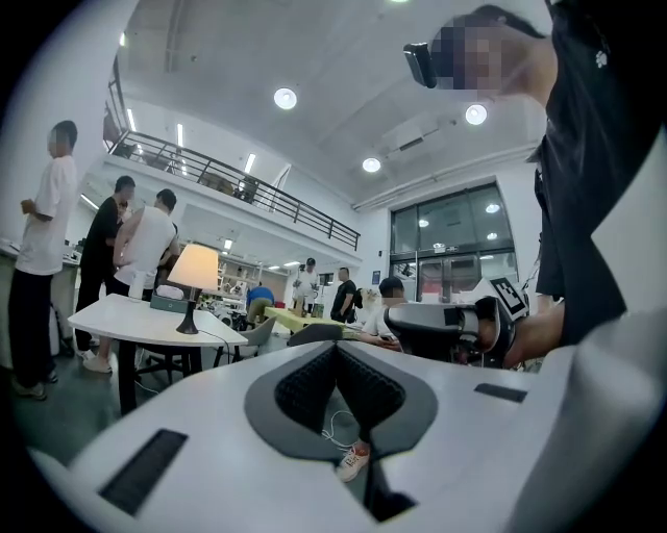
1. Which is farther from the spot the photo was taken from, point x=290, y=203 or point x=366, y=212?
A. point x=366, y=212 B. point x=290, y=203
A.
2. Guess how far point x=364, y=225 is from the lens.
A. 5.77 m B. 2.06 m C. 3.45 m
A.
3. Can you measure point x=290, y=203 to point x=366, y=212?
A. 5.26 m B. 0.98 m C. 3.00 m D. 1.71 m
C.
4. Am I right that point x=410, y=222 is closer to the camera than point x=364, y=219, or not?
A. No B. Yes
B.
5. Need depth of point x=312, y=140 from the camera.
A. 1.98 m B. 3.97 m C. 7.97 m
B.
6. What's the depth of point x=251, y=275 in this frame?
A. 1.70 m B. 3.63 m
B.
